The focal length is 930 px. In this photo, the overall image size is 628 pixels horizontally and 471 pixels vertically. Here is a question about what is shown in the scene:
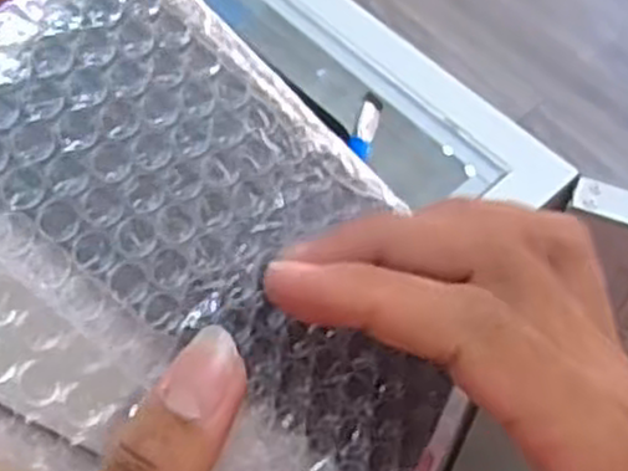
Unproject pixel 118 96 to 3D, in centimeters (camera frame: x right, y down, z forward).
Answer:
(-5.0, -3.6, 23.4)

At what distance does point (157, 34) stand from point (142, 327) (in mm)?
76

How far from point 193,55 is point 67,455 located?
0.346 ft

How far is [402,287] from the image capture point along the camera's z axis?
0.727ft

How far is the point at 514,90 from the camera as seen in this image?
1882 mm

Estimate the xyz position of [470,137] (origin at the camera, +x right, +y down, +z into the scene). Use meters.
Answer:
(0.085, -0.054, 0.499)

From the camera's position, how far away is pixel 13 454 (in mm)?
222

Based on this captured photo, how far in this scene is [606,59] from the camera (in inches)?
75.39

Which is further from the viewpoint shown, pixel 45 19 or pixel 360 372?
pixel 360 372

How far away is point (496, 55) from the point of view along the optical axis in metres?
1.911

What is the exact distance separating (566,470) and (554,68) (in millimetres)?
1789

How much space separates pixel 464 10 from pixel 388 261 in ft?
5.899

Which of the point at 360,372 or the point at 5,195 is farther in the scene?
the point at 360,372

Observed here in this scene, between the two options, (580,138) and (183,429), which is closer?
(183,429)

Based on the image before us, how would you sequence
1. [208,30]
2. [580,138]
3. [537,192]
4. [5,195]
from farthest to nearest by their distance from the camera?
1. [580,138]
2. [537,192]
3. [208,30]
4. [5,195]

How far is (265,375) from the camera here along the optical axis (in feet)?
0.799

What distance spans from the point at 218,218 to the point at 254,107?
0.034 metres

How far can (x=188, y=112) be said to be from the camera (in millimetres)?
243

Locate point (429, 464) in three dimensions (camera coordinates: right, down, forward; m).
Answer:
(0.032, 0.063, 0.266)

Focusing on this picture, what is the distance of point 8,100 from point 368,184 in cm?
10.4

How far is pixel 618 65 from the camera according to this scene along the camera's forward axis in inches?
75.19

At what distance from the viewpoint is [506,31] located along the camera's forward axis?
1.927 metres

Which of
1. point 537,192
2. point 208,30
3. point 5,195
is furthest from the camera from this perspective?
point 537,192
